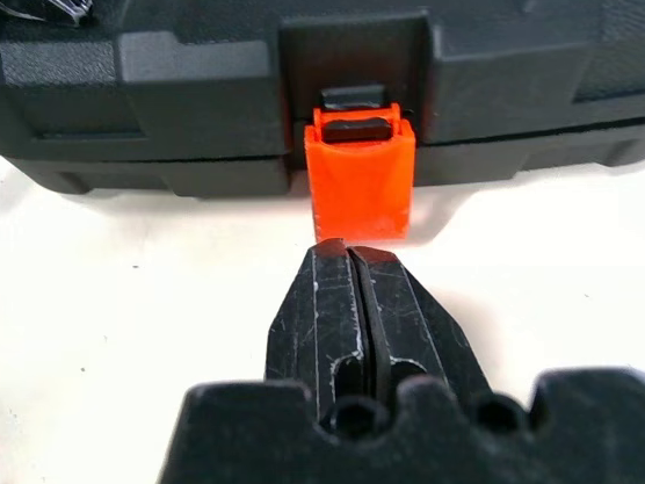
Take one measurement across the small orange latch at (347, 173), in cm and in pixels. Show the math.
Real size ≈ 2.7 cm
Edge pixels: (309, 176), (415, 169)
Size in the image = √((415 - 309)² + (176 - 169)²) = 106 px
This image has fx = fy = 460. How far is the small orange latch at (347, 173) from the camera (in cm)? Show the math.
Depth = focal length × real size / size in the image = 460 × 2.7 / 106 = 11.7 cm
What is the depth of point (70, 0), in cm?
11.0
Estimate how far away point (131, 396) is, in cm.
12.4
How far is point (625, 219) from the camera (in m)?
0.14
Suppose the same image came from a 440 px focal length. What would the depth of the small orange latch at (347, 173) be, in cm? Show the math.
Depth = focal length × real size / size in the image = 440 × 2.7 / 106 = 11.2 cm
